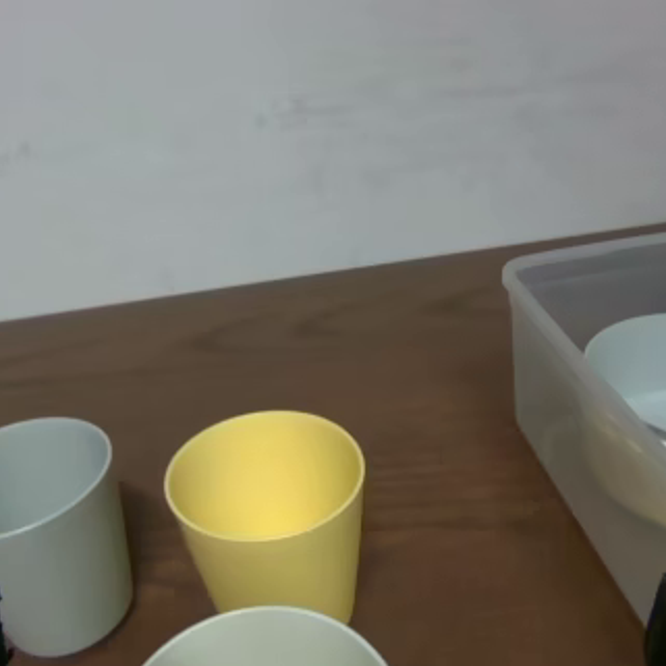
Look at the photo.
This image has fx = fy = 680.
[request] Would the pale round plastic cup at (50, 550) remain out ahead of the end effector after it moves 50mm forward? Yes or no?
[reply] yes
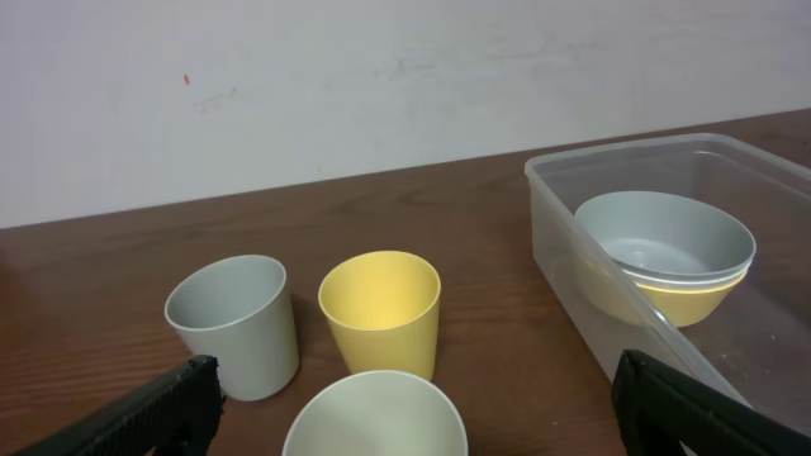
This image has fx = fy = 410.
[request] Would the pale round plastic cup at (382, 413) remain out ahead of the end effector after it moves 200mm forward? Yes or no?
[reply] no
